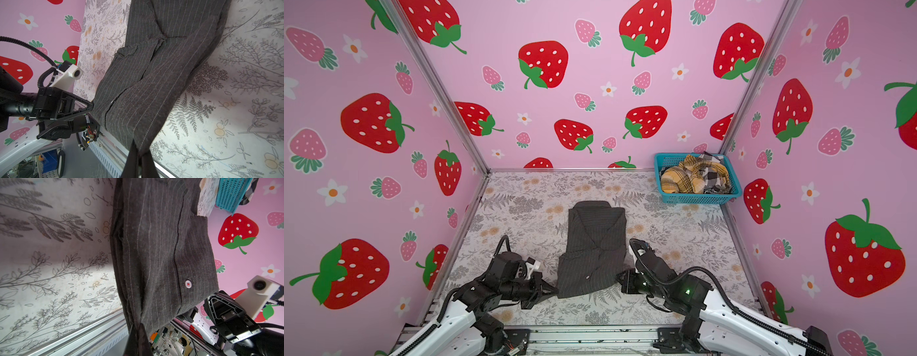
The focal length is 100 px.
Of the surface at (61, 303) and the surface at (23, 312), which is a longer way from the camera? I'd go with the surface at (61, 303).
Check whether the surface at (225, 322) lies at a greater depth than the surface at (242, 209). No
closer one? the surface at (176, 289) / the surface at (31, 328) I'd say the surface at (31, 328).
